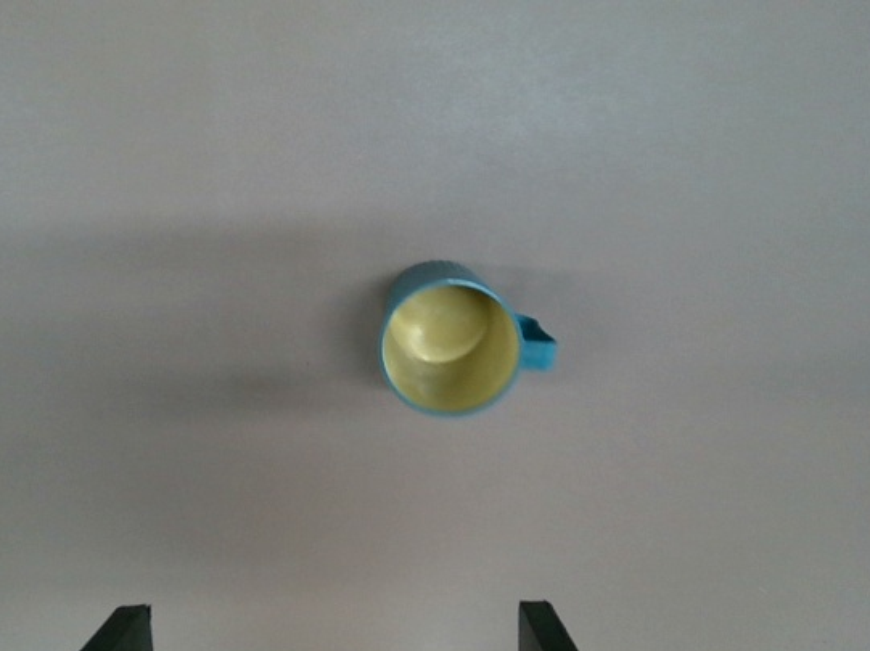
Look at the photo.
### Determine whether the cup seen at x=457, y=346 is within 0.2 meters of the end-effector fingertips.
no

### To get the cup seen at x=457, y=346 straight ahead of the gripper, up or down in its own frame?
up

